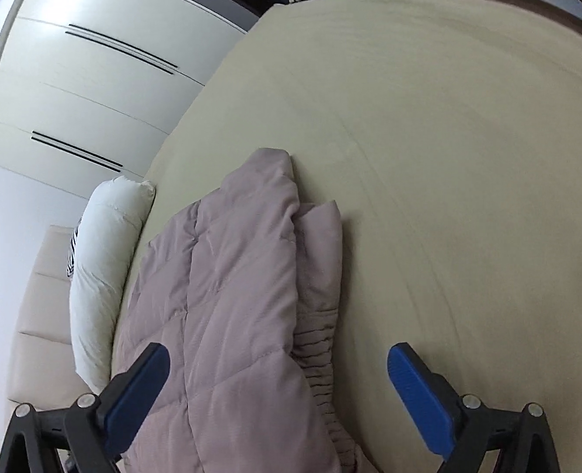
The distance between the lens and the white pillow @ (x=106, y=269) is 74.5 cm.
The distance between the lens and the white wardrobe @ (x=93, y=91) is 134.2 cm.
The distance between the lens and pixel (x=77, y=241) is 76.2 cm.
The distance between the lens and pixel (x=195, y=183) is 48.9 cm.
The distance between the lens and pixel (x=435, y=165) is 13.4 cm.
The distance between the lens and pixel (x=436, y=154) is 13.5 cm.
